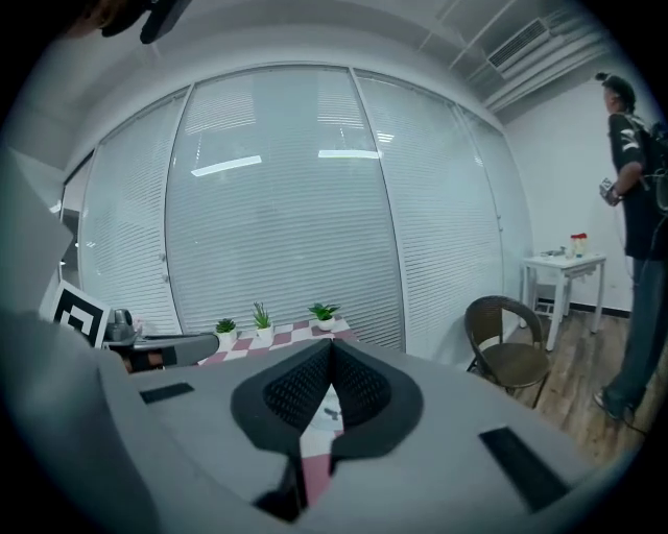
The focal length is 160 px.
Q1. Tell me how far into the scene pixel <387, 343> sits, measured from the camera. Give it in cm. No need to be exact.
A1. About 74cm

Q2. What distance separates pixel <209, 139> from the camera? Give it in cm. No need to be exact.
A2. About 54cm

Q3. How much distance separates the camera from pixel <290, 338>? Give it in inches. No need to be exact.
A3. About 19in

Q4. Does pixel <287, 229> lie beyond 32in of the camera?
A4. No

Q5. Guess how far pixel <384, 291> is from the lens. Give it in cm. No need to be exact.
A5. About 73cm

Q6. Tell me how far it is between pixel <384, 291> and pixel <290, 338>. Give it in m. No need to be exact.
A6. About 0.47m

